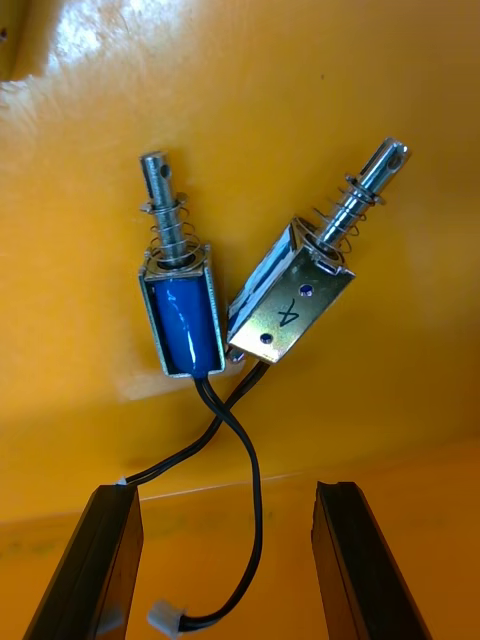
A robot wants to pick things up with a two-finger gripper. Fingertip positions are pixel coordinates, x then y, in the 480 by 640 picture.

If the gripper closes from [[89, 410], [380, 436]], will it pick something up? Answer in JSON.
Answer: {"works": false, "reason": "off_balance"}

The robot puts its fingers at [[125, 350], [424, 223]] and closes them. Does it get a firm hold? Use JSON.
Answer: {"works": true}

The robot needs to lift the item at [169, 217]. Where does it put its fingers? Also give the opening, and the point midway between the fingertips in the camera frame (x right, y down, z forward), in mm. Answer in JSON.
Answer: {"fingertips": [[94, 296], [328, 345]], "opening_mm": 60, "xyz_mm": [-4, 3, 98]}

